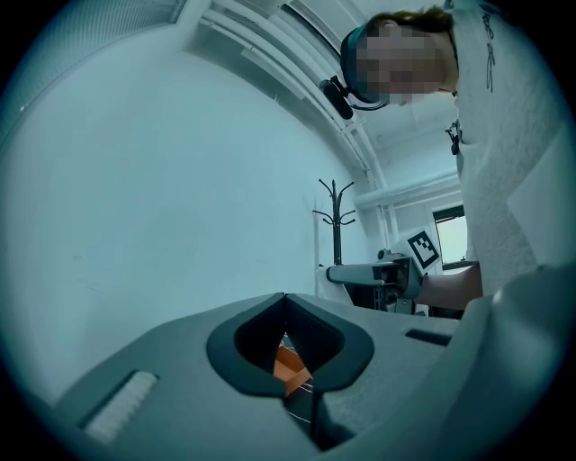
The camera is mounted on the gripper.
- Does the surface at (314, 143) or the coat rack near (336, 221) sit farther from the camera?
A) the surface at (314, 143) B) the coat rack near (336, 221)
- A) the surface at (314, 143)
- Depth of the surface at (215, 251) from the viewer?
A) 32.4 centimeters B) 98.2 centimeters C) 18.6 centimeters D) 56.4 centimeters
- D) 56.4 centimeters
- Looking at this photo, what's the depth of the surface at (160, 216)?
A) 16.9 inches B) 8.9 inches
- A) 16.9 inches
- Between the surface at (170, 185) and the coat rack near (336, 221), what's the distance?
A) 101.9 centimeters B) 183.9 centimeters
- A) 101.9 centimeters
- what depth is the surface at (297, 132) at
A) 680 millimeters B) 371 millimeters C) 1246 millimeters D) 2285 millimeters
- C) 1246 millimeters
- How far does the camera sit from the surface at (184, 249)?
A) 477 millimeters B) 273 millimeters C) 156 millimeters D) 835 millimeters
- A) 477 millimeters
